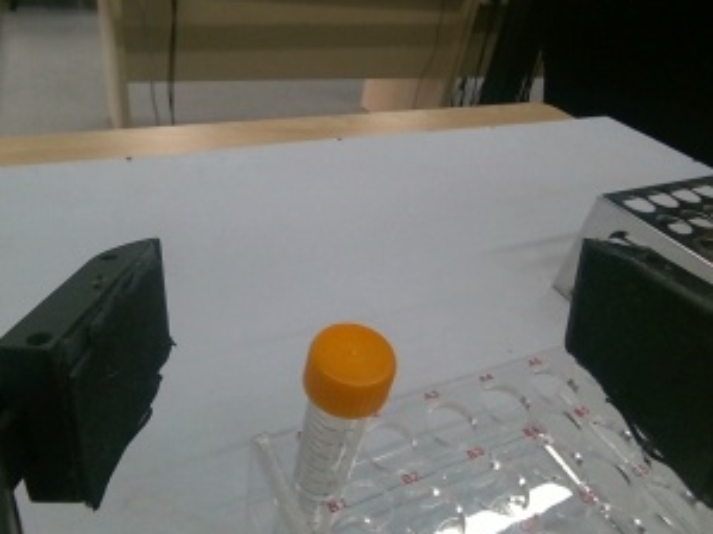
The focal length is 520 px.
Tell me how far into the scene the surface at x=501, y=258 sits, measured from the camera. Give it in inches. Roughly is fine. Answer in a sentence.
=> The estimated depth of the surface at x=501, y=258 from the camera is 15 in.
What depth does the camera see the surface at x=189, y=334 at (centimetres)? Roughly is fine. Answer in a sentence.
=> Measured from the camera, the surface at x=189, y=334 is 27 cm away.
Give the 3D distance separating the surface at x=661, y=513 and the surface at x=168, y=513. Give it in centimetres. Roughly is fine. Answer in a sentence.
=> The surface at x=661, y=513 and the surface at x=168, y=513 sit about 17 cm from each other.
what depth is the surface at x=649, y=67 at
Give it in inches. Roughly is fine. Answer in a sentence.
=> Measured from the camera, the surface at x=649, y=67 is 50 in away.
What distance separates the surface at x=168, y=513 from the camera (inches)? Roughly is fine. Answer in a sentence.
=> The surface at x=168, y=513 appears at a camera distance of 8 in.
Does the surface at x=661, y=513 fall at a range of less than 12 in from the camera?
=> Yes
